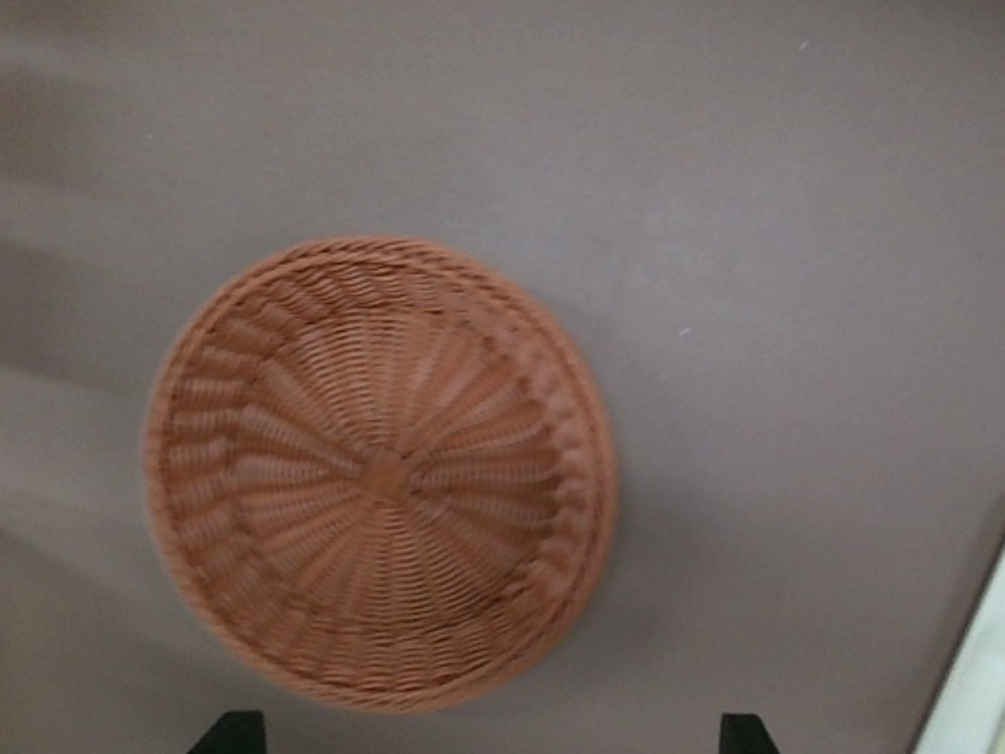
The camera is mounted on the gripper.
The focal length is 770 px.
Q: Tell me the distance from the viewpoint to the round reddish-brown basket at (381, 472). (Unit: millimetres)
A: 509 millimetres
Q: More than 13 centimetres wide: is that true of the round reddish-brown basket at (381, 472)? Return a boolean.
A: True
